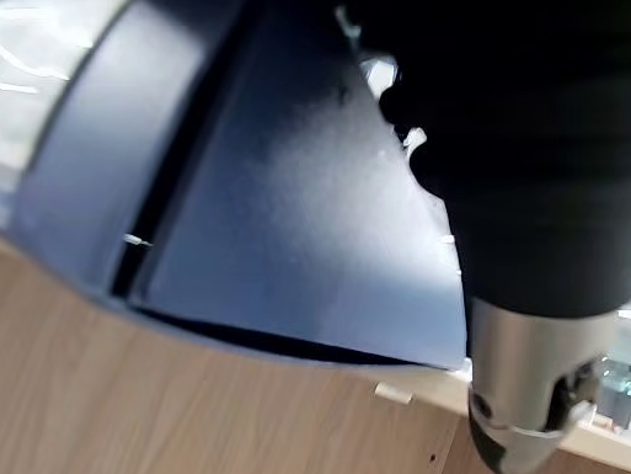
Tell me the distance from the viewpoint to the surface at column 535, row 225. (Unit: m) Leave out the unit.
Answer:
0.061
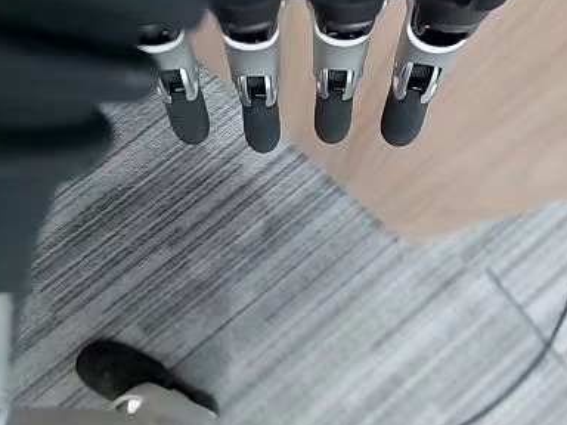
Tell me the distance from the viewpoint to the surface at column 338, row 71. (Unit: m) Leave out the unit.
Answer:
0.162
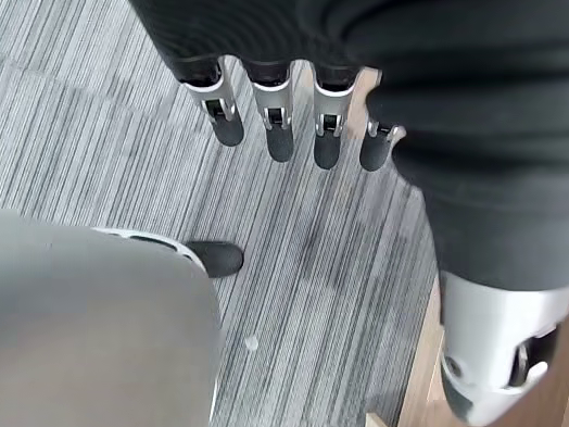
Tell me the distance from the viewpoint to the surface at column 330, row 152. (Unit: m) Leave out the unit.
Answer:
0.182
